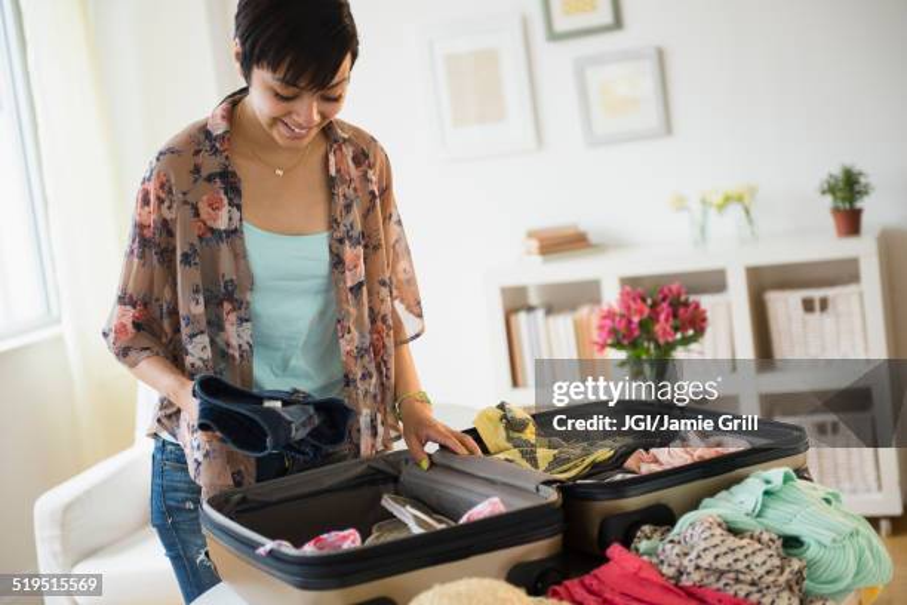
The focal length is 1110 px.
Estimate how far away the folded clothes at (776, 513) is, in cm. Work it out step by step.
Edge pixels: (632, 547), (887, 547)
Physical size ≈ 28.6 cm
Apparent size = 887 − 632 = 255 px
Distance from the camera = focal length × physical size / apparent size = 1110 × 28.6 / 255 = 124.5 cm
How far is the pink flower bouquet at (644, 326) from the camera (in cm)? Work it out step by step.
Edge pixels: (595, 324), (708, 319)
Physical size ≈ 31.9 cm
Apparent size = √((708 − 595)² + (324 − 319)²) = 113 px
Distance from the camera = focal length × physical size / apparent size = 1110 × 31.9 / 113 = 313.4 cm
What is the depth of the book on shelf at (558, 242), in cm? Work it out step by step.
Edge pixels: (527, 244), (589, 236)
Physical size ≈ 21.6 cm
Apparent size = √((589 − 527)² + (244 − 236)²) = 63 px
Distance from the camera = focal length × physical size / apparent size = 1110 × 21.6 / 63 = 380.6 cm
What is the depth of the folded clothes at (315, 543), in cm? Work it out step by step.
Edge pixels: (257, 552), (361, 537)
Physical size ≈ 12.4 cm
Apparent size = √((361 − 257)² + (552 − 537)²) = 105 px
Distance from the camera = focal length × physical size / apparent size = 1110 × 12.4 / 105 = 131.1 cm
